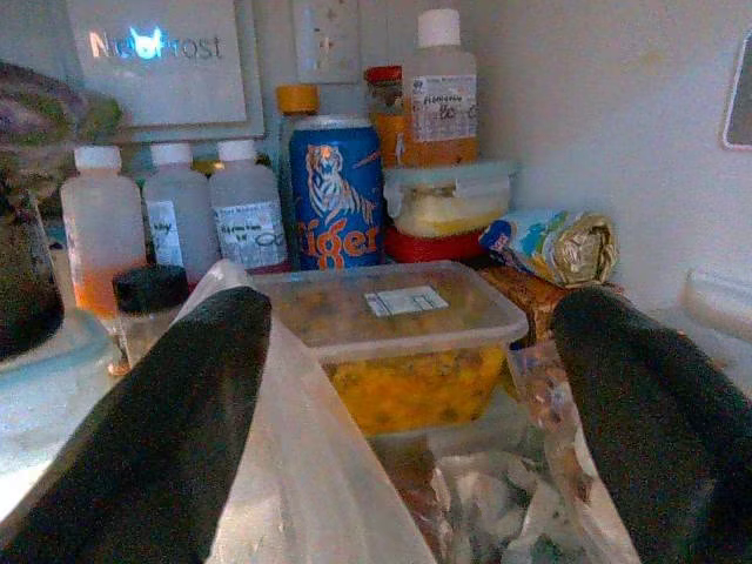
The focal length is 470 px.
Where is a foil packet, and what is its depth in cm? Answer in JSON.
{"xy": [565, 247], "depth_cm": 27.1}
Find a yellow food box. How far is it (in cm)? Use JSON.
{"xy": [408, 340], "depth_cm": 23.3}
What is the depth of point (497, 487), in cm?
27.7
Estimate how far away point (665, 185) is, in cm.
24.4
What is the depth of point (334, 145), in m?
0.319
